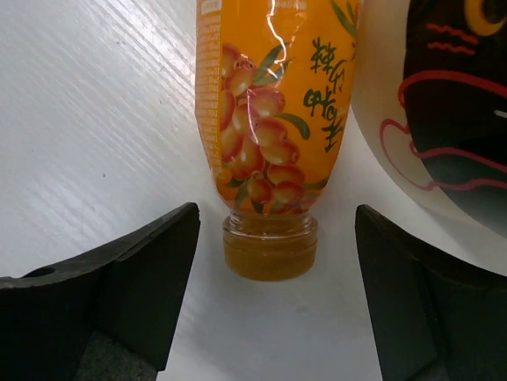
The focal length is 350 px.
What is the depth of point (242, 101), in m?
0.109
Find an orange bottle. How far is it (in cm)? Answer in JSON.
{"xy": [278, 18], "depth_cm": 10.5}
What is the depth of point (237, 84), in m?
0.109
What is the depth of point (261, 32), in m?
0.105
